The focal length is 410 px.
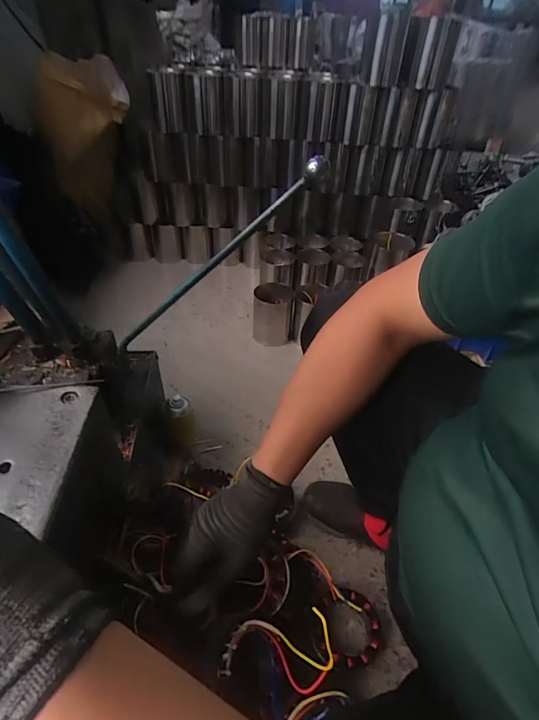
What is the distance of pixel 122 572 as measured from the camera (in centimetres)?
55.4

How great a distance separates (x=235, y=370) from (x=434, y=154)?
0.956 metres

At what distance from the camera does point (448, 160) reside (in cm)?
138.9

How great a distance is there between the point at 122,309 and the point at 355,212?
982mm

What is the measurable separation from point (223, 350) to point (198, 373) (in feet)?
0.443

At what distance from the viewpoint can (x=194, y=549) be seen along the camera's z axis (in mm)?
481

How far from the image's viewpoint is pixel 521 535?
270mm

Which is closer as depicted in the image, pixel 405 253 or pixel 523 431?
pixel 523 431

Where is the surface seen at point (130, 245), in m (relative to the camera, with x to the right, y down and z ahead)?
(-0.560, -0.461, 1.648)

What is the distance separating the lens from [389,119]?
1.310 m

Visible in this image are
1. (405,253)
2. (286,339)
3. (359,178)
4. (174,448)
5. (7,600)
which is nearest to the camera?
(7,600)

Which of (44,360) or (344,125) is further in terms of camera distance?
(344,125)

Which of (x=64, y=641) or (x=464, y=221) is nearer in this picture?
(x=64, y=641)

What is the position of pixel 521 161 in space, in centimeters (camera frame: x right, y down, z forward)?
(87.0, -68.2, 141.3)

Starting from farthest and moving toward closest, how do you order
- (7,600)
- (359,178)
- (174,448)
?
1. (359,178)
2. (174,448)
3. (7,600)

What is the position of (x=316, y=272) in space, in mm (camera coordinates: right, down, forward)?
(158, -295, 1377)

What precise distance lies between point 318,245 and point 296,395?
1.117 meters

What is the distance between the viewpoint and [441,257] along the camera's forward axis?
14.65 inches

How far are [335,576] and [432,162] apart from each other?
1.286m

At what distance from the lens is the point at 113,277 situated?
1.569m

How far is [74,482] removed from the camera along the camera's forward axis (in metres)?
0.521

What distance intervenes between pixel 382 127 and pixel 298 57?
444mm

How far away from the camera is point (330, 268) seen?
1.408 m
